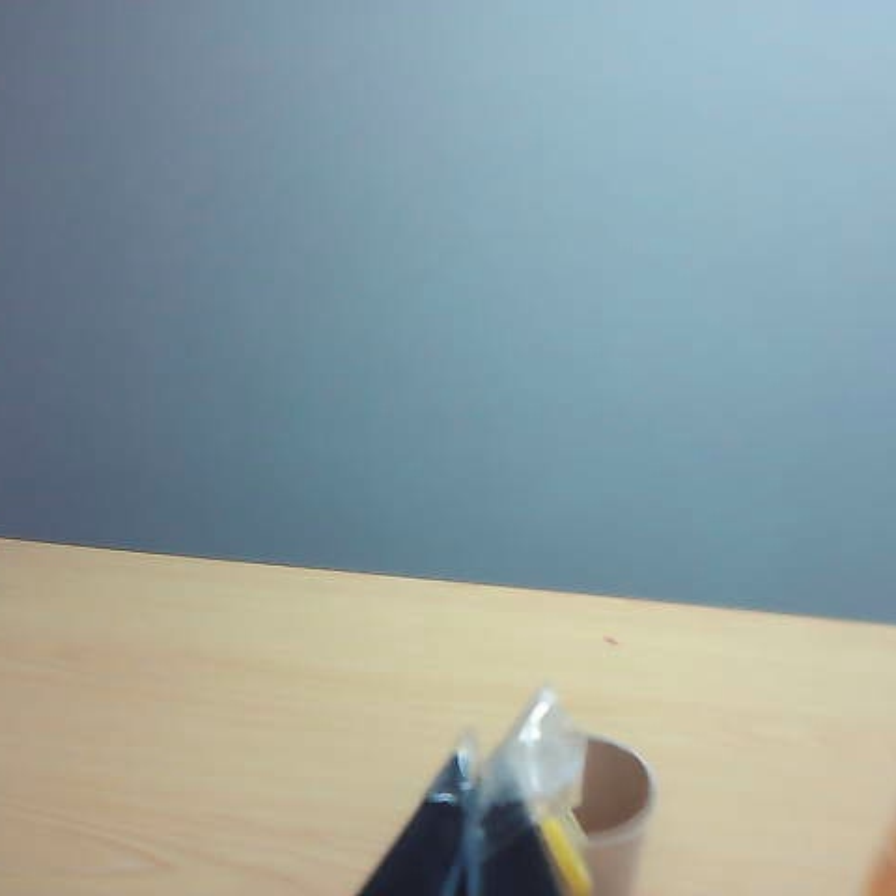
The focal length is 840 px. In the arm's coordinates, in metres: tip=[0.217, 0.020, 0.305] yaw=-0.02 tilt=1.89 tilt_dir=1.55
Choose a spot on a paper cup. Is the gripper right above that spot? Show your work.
Paper cup: at (618, 805)
Where the gripper would land: below the image
Gap right in the image: about 0.046 m
Gap up in the image: about 0.292 m
Image right, in the arm's axes = (cos(yaw), sin(yaw)) = (cos(-0.02), sin(-0.02)) = (1.000, -0.020)
Image up, in the arm's axes = (-sin(yaw), cos(yaw)) = (0.020, 1.000)
Move = gap right * image right + gap up * image up = 0.046 * (1.000, -0.020) + 0.292 * (0.020, 1.000) = (0.052, 0.291) m
Target = tip + move = (0.217, 0.020) + (0.052, 0.291) = (0.269, 0.311) m
Length of the move = sqrt(0.052^2 + 0.291^2) = 0.296 m
Lined up (within 0.02 m)? 0.296 >= 0.02, so no
